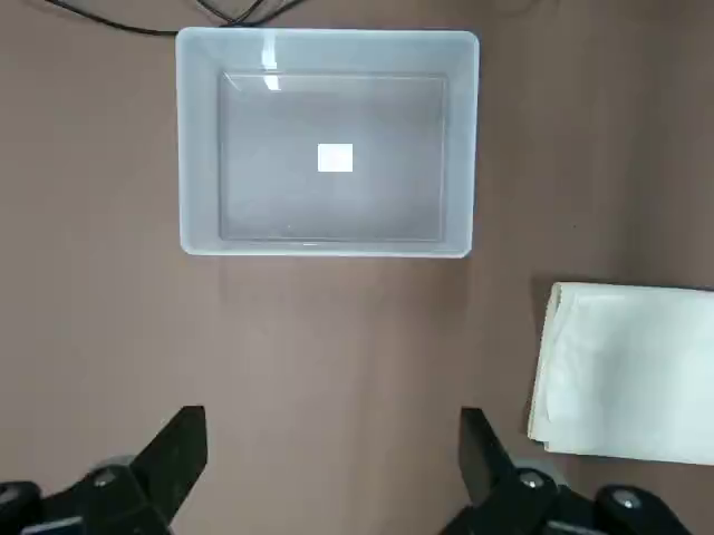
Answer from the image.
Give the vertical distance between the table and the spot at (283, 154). 0.0 cm.
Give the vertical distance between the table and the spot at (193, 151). 6.7 cm.
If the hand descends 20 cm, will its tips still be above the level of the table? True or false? True.
